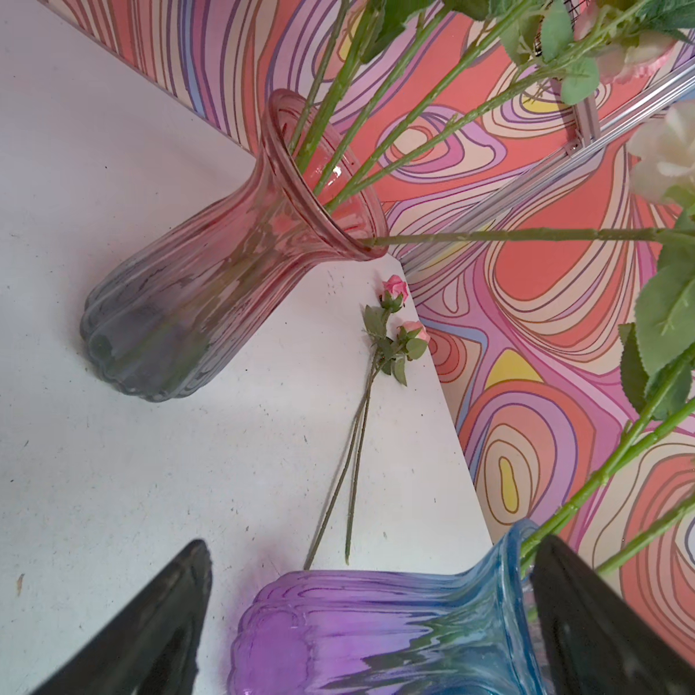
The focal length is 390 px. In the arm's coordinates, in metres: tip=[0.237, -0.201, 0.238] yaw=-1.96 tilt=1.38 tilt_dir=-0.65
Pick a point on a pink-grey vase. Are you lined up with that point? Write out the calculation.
Pink-grey vase: pixel (219, 270)
Where the gripper would land if lowered straight down: (1, 669)
Error right in the picture ≈ -0.024 m, after correcting for the viewing angle (in raw pixels, the point is right of the landing spot)
Error up in the picture ≈ 0.167 m
Picture right, in the arm's axes = (cos(yaw), sin(yaw)) = (cos(-1.96), sin(-1.96)) = (-0.379, -0.925)
Picture up, in the arm's axes = (-sin(yaw), cos(yaw)) = (0.925, -0.379)
Move = error right × picture right + error up × picture up = -0.024 × (-0.379, -0.925) + 0.167 × (0.925, -0.379) = (0.164, -0.041) m
Goal = tip + move = (0.237, -0.201) + (0.164, -0.041) = (0.401, -0.242) m
Length of the move = √(0.164² + (-0.041)²) = 0.169 m
Lined up (within 0.02 m)? 0.169 ≥ 0.02, so no
